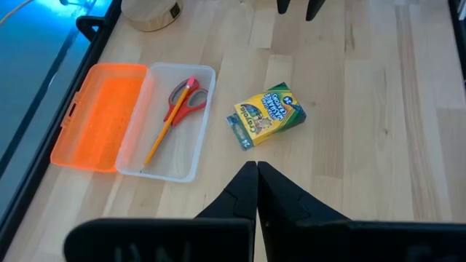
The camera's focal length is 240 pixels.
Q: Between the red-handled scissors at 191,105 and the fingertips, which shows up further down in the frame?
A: In the frame, the fingertips appear further down.
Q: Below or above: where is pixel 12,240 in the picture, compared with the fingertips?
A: In the picture, pixel 12,240 is below the fingertips.
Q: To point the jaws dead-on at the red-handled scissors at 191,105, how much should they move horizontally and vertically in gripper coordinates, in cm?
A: You'd move 9.2 cm to the left and 4.5 cm down.
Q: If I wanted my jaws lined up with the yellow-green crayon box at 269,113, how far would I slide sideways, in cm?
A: It's 4.6 cm to the right.
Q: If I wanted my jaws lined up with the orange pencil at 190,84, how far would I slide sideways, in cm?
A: It's 9.7 cm to the left.
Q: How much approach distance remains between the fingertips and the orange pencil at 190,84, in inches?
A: The orange pencil at 190,84: 14.1 in.
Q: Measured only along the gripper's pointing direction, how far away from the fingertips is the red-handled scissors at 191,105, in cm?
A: Roughly 33.5 cm ahead of the tips.
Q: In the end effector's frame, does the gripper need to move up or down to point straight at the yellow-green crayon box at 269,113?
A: Go down.
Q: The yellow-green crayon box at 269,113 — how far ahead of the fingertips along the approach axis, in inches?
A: Roughly 11.0 in.
